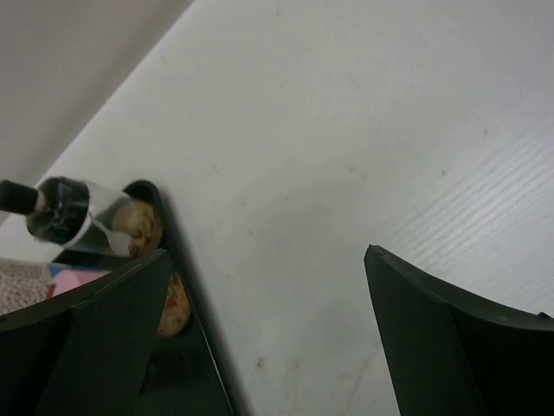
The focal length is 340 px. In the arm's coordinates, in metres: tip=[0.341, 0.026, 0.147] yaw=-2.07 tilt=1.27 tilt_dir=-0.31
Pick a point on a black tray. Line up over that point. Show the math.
Black tray: pixel (185, 381)
Going straight down, the gripper lands at: (361, 284)
Error right in the image ≈ -0.170 m
Error up in the image ≈ -0.073 m
Image right, in the arm's axes = (cos(yaw), sin(yaw)) = (cos(-2.07), sin(-2.07)) = (-0.479, -0.878)
Image up, in the arm's axes = (-sin(yaw), cos(yaw)) = (0.878, -0.479)
Move = error right × image right + error up × image up = -0.170 × (-0.479, -0.878) + (-0.073) × (0.878, -0.479) = (0.017, 0.184) m
New position = tip + move = (0.341, 0.026) + (0.017, 0.184) = (0.358, 0.210) m
Length of the move = √(0.017² + 0.184²) = 0.185 m
Already lined up (within 0.02 m)? 0.185 ≥ 0.02, so no
